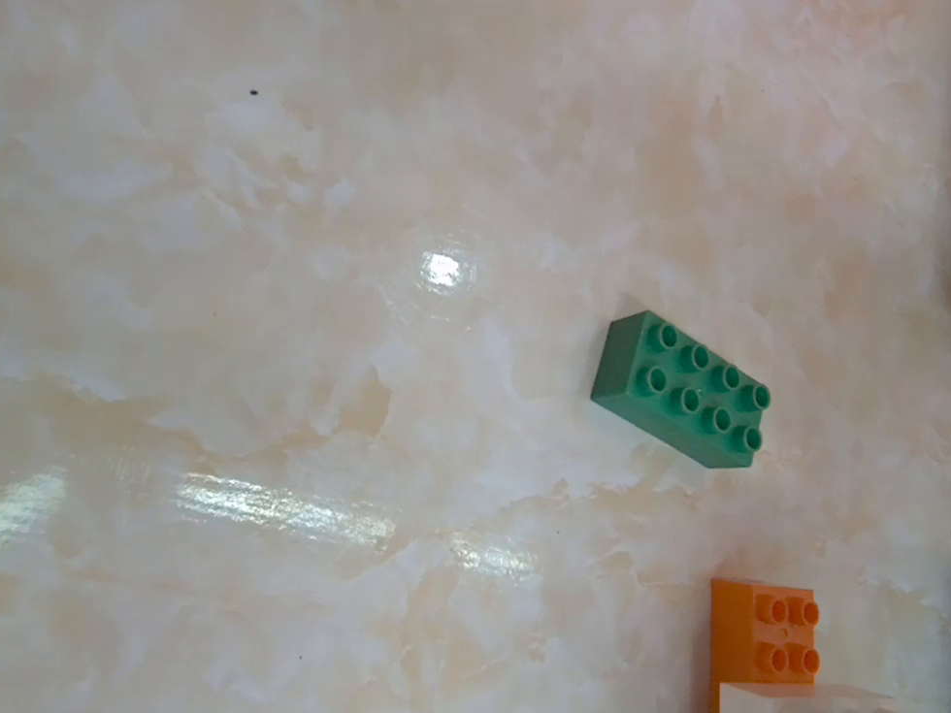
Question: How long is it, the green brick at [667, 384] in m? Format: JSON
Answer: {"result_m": 0.068}

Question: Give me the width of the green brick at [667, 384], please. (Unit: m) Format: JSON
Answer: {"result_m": 0.035}

